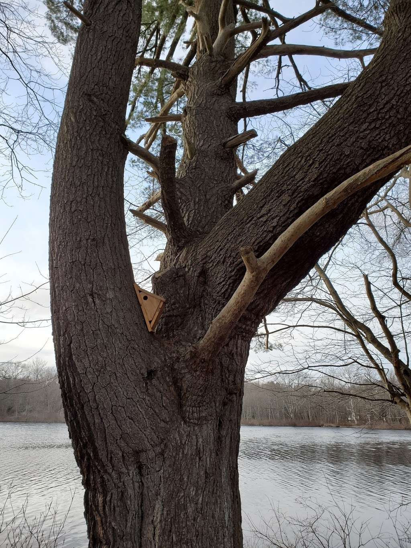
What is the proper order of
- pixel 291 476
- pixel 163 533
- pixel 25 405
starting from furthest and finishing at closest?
pixel 25 405, pixel 291 476, pixel 163 533

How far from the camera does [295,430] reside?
1602cm

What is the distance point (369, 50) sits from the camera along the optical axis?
241 cm

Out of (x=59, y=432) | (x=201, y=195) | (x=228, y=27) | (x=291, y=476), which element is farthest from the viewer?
(x=59, y=432)

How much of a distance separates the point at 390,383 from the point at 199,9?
126 inches

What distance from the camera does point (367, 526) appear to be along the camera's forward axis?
4.36 metres

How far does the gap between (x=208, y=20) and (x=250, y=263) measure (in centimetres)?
248

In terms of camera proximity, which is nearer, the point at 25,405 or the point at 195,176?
the point at 195,176

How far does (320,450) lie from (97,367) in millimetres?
10400

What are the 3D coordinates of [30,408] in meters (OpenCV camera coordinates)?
(-10.18, 7.79, 20.94)

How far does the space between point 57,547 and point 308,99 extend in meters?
4.49

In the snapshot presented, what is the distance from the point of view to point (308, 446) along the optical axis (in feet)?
34.9

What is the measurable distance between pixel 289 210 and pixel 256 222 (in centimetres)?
12

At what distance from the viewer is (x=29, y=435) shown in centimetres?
1362

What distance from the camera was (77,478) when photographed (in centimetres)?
653

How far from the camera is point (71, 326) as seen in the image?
110 cm

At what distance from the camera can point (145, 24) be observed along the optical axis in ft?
9.82

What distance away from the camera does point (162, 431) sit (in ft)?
3.62

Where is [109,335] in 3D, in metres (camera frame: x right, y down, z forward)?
(-0.29, 0.19, 1.10)

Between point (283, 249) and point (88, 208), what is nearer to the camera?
point (283, 249)

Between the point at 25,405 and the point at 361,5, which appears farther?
the point at 25,405

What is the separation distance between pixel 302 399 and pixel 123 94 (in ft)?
14.1

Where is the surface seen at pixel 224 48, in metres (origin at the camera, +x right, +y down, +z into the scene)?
(0.13, -1.53, 2.46)
